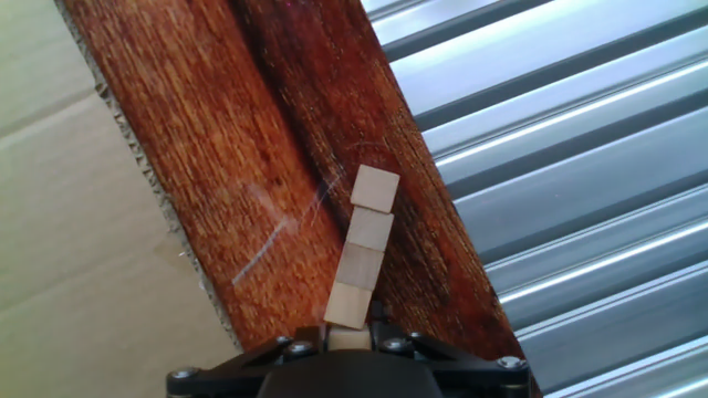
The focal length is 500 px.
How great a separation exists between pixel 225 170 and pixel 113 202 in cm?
5.7

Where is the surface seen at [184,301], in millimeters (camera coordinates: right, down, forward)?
(-88, 55, 256)

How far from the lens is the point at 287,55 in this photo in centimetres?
25.8

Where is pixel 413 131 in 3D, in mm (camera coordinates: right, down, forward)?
(29, -33, 260)

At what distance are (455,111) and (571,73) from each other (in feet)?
0.207

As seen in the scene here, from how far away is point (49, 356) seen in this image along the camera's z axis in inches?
10.03

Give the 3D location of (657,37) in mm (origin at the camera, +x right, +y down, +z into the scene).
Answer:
(156, -82, 260)

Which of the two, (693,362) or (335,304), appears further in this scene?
(693,362)

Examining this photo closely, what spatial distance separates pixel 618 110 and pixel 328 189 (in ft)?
0.516

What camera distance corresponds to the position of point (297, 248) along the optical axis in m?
0.262

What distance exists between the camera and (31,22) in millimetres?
251

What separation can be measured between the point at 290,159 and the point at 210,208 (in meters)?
0.049

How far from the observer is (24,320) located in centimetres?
25.4

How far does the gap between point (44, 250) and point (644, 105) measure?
0.316 metres

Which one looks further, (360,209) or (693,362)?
(693,362)

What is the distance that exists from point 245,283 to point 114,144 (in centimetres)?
9.7

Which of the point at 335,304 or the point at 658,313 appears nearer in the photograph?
the point at 335,304

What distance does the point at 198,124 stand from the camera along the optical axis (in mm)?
259

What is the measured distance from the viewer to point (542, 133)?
262mm

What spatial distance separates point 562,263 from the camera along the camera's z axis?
0.264 m

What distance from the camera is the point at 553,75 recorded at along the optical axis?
0.855ft
